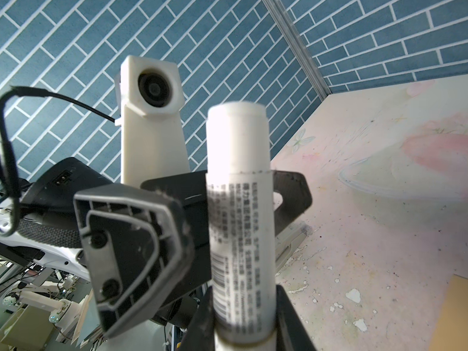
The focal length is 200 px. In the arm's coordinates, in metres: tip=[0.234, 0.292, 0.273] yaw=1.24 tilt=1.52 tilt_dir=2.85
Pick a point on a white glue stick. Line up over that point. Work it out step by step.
White glue stick: pixel (239, 209)
Going straight down, the gripper lands at: (240, 296)
Error right in the image ≈ 0.034 m
Error up in the image ≈ -0.007 m (measured parallel to the ground, though from here the point appears above the landing spot)
Image right, in the arm's axes = (cos(yaw), sin(yaw)) = (cos(1.24), sin(1.24)) = (0.325, 0.946)
Image up, in the arm's axes = (-sin(yaw), cos(yaw)) = (-0.946, 0.325)
Move = error right × image right + error up × image up = 0.034 × (0.325, 0.946) + (-0.007) × (-0.946, 0.325) = (0.018, 0.030) m
Target = tip + move = (0.234, 0.292) + (0.018, 0.030) = (0.252, 0.322) m
Length of the move = √(0.018² + 0.030²) = 0.035 m
Lined up before moving (within 0.02 m)? 0.035 ≥ 0.02, so no
